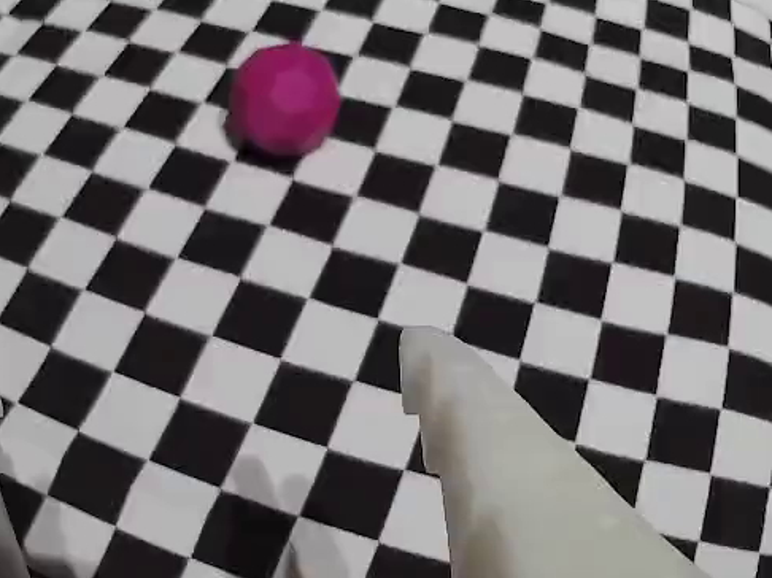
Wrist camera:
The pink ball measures 3.2 centimetres across.
